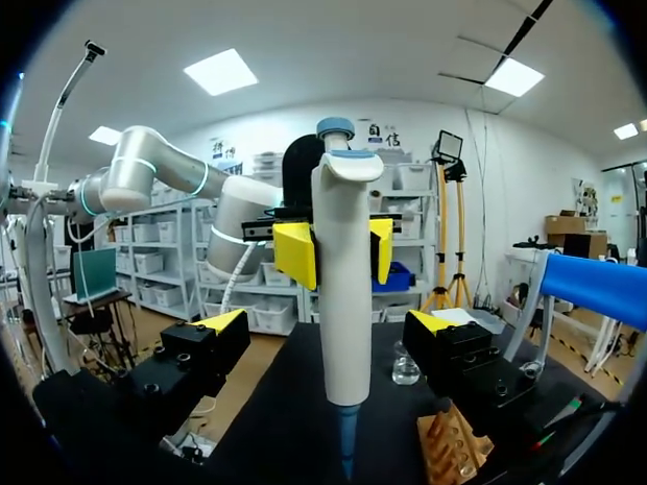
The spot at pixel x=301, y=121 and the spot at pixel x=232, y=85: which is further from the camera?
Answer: The spot at pixel x=301, y=121.
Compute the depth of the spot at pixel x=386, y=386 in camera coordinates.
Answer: ~0.36 m.
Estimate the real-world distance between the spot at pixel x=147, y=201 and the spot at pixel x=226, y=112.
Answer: ~2.66 m.
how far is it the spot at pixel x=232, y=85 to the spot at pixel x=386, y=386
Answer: ~2.59 m.
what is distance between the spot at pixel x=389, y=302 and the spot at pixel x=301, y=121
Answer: ~2.28 m.
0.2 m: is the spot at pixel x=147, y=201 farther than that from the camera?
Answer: Yes.
